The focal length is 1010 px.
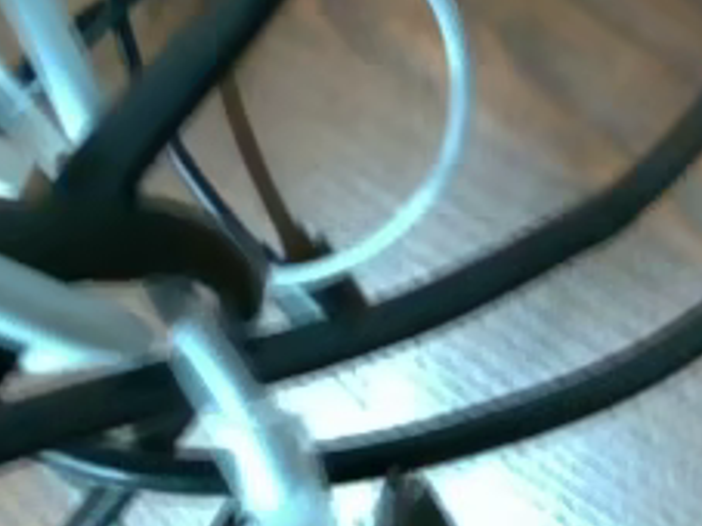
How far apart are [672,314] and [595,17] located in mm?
61

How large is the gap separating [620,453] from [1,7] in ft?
0.64

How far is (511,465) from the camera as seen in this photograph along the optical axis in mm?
217

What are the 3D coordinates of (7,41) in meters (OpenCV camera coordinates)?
(-0.095, -0.061, 0.271)

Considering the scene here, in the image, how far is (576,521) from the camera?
0.696ft

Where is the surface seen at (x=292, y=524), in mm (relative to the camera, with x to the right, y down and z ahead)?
(-5, 21, 82)

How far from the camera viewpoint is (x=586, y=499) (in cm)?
21.1

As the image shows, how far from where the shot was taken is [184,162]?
245mm

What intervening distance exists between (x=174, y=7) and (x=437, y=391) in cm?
11.3

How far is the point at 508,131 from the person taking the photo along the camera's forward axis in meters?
0.21

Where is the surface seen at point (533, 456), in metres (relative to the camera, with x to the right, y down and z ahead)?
(0.038, 0.040, 0.215)

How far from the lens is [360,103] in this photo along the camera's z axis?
0.739 feet

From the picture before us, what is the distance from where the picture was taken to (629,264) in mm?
203

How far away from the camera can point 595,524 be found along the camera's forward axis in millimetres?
210

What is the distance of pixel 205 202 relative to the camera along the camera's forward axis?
24.4 centimetres
